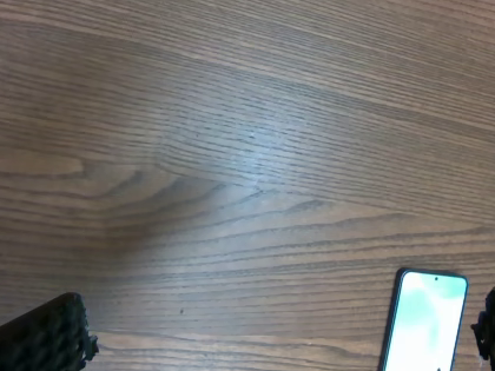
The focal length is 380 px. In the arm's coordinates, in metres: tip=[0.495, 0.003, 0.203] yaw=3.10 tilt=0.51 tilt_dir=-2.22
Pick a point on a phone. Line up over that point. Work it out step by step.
Phone: at (429, 297)
Spot straight below the gripper: (190, 212)
Gap right in the image ~ 0.216 m
Gap up in the image ~ -0.084 m
Image right, in the arm's axes = (cos(yaw), sin(yaw)) = (cos(3.10), sin(3.10)) = (-0.999, 0.042)
Image up, in the arm's axes = (-sin(yaw), cos(yaw)) = (-0.042, -0.999)
Move = gap right * image right + gap up * image up = 0.216 * (-0.999, 0.042) + (-0.084) * (-0.042, -0.999) = (-0.212, 0.093) m
Target = tip + move = (0.495, 0.003) + (-0.212, 0.093) = (0.283, 0.096) m
Length of the move = sqrt((-0.212)**2 + 0.093**2) = 0.232 m
Already lined up (within 0.02 m)? 0.232 >= 0.02, so no
